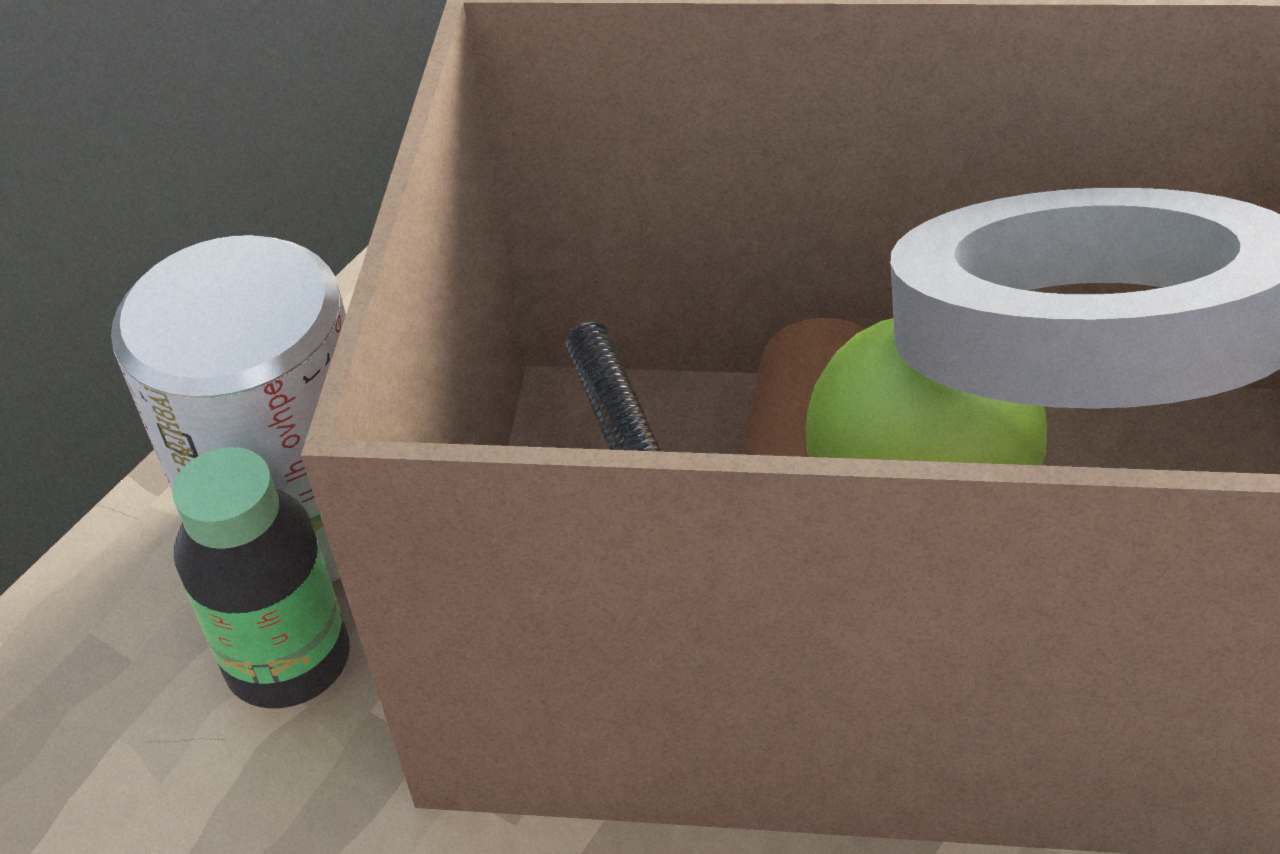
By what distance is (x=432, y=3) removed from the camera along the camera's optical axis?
1.249 m

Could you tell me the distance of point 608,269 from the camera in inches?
25.37

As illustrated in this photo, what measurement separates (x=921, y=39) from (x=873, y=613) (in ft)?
0.653

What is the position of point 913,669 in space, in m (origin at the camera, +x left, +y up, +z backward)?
(-0.074, -0.065, -0.474)

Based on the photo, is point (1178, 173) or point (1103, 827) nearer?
point (1103, 827)

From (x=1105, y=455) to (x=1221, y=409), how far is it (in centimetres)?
5.0

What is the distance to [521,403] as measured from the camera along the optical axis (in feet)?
2.212

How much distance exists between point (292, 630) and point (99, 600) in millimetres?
103

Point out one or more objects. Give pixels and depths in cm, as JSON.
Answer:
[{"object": "bottle", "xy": [257, 581], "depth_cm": 54.4}]

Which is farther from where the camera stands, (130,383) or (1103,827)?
(130,383)

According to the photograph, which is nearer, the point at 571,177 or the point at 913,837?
the point at 913,837

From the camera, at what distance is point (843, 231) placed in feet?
2.028

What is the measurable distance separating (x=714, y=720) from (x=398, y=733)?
0.097m

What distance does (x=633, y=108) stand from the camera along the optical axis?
589 mm

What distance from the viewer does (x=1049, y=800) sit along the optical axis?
515 millimetres

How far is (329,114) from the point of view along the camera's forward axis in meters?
1.195

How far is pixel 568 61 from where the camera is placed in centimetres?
57.7

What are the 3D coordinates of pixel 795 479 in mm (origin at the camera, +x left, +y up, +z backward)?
(-37, -13, -422)
